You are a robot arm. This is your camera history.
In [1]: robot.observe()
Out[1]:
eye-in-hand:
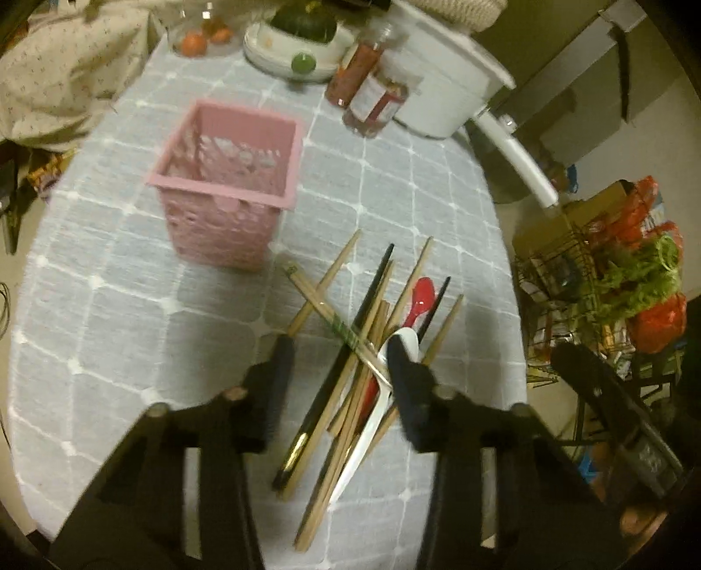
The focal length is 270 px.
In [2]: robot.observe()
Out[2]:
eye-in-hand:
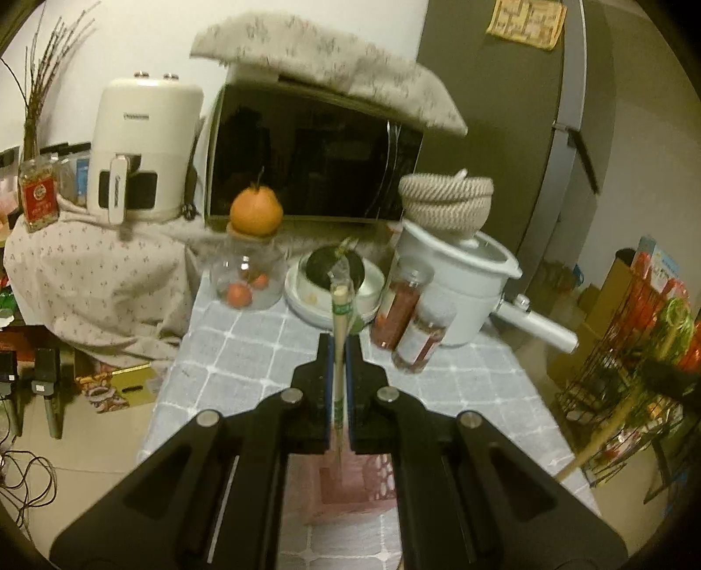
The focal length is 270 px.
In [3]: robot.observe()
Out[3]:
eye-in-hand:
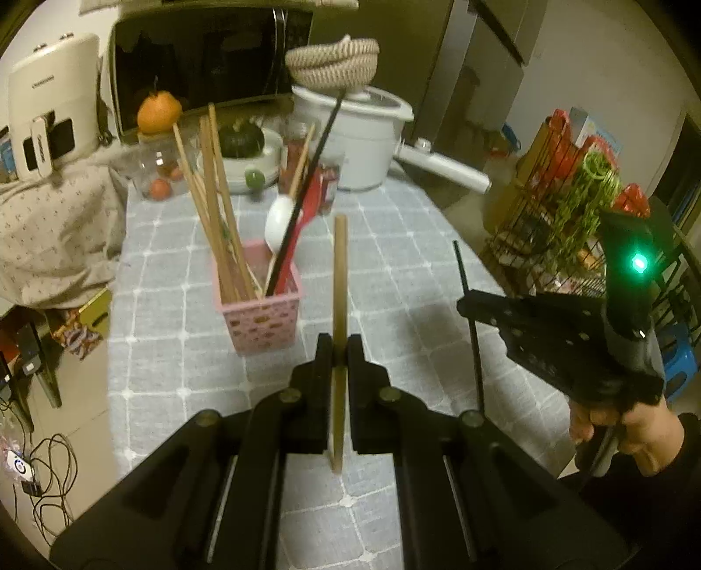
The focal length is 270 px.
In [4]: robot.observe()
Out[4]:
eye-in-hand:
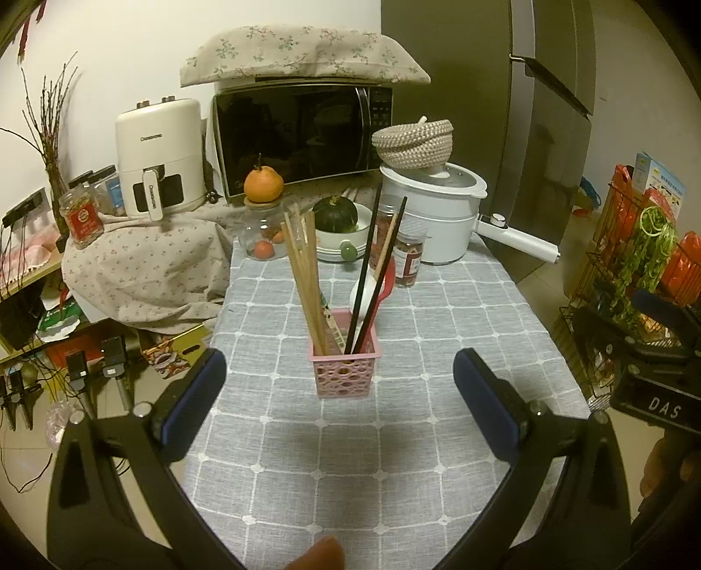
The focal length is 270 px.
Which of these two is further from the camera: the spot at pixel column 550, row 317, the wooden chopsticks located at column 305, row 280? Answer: The spot at pixel column 550, row 317.
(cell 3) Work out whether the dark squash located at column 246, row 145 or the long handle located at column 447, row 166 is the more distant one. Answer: The long handle.
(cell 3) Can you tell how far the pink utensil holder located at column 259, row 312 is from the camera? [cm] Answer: 22.4 cm.
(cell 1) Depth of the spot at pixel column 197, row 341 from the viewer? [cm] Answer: 17.1 cm.
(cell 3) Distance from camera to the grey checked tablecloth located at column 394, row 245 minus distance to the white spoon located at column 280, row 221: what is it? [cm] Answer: 21.4 cm.
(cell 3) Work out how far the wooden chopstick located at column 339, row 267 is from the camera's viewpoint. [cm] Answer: 13.4 cm.
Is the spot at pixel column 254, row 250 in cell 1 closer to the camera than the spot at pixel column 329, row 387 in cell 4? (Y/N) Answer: Y.
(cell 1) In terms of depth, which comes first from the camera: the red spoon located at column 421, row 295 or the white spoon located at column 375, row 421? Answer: The white spoon.
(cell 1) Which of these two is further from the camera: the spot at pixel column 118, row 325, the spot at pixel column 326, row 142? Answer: The spot at pixel column 326, row 142.
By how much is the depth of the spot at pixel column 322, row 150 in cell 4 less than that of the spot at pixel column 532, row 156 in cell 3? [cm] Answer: 19.6 cm.
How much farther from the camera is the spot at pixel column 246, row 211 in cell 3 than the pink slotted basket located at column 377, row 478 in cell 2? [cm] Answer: 19.6 cm.
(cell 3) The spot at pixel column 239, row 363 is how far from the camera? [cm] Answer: 26.7 cm.
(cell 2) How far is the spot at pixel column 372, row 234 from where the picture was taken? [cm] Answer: 68.4 cm.
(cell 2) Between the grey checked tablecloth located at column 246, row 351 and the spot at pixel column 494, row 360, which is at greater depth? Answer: The spot at pixel column 494, row 360.
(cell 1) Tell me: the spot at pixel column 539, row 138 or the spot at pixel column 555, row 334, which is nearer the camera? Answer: The spot at pixel column 555, row 334.
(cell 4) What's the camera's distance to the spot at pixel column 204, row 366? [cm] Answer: 8.8 cm.
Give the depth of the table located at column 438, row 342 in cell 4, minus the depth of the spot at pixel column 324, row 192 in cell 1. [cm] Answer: 13.7 cm.
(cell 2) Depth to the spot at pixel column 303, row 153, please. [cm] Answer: 45.0 cm.
